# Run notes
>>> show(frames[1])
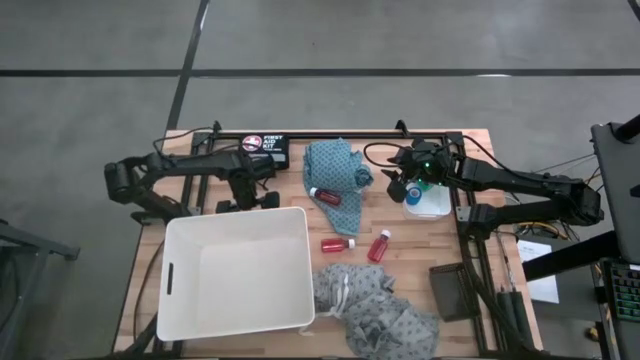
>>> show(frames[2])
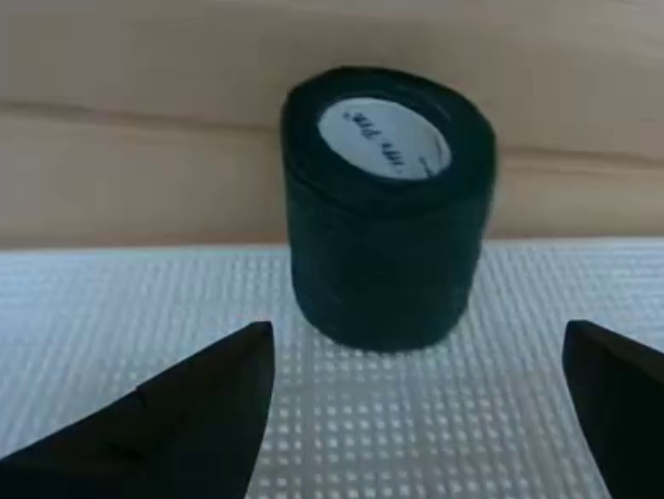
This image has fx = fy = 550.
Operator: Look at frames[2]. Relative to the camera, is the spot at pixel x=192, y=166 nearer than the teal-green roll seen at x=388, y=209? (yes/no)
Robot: No
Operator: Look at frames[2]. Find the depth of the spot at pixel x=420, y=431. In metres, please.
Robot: About 0.121m
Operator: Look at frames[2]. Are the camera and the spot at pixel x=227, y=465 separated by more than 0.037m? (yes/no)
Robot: Yes
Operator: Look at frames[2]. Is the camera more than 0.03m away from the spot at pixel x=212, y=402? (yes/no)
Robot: Yes
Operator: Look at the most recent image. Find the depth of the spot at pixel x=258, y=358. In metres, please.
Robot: About 0.095m
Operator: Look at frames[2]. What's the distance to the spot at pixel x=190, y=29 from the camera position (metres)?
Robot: About 0.122m
